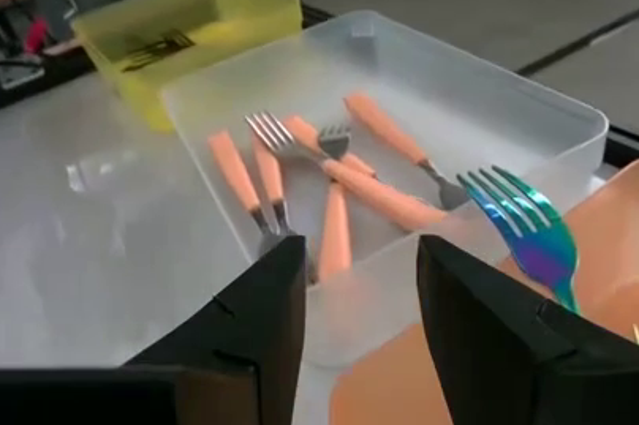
1. How far across, left or right, is the iridescent forks at (529,233) from the jaws?
Right by 6.7 centimeters.
2. How much more forward travel do the fingers need to be level with the iridescent forks at (529,233)?
8.3 centimeters.
